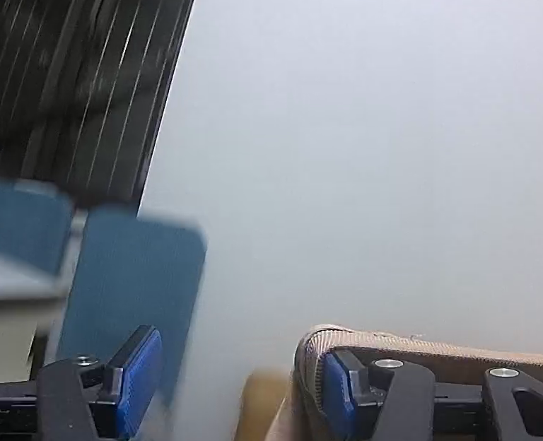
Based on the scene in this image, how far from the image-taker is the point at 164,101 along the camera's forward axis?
1645 millimetres

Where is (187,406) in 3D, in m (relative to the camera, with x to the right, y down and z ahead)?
(-0.238, 0.542, 1.467)

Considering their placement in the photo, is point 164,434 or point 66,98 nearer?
point 164,434

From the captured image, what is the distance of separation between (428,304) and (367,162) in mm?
430

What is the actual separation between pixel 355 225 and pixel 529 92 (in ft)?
2.22

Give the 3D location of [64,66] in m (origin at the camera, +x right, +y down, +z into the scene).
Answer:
(-0.744, -0.559, 1.762)

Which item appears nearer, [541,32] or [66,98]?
[541,32]

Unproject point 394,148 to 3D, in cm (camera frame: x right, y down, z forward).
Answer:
(35.1, -20.3, 147.6)

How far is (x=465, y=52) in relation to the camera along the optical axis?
1.48 m

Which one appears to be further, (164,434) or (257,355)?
(257,355)

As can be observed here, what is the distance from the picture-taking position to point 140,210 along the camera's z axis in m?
1.57

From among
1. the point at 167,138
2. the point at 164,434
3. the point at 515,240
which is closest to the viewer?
the point at 164,434

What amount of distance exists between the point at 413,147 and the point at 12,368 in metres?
1.18

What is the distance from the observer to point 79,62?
1.76 m

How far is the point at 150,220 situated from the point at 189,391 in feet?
1.68

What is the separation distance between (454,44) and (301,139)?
1.841 feet

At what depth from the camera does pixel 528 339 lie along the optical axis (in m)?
1.35

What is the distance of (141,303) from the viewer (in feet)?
4.86

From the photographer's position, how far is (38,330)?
0.76 metres

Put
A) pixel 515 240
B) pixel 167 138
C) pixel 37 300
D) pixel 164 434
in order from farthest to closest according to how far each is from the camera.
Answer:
pixel 167 138, pixel 515 240, pixel 164 434, pixel 37 300

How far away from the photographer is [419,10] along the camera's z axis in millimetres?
1515

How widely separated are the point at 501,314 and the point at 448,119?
0.58 m

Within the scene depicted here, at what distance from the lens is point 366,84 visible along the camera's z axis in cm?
151.0
